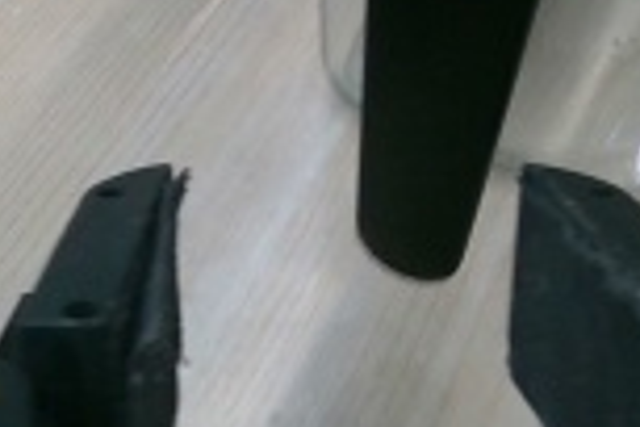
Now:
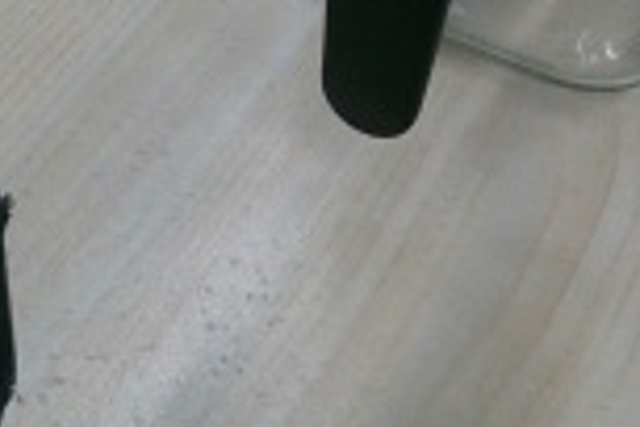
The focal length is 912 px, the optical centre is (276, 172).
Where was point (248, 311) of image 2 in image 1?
out of view
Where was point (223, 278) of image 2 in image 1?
out of view
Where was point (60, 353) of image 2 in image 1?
out of view
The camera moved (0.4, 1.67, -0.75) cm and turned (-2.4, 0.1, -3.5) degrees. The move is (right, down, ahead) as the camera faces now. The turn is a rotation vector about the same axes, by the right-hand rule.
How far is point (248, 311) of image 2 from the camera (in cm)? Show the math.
In image 1: out of view, so can't triangulate
Depth by eye ≈ 14.2 cm
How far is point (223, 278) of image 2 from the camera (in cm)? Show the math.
In image 1: out of view, so can't triangulate
Depth by eye ≈ 14.6 cm
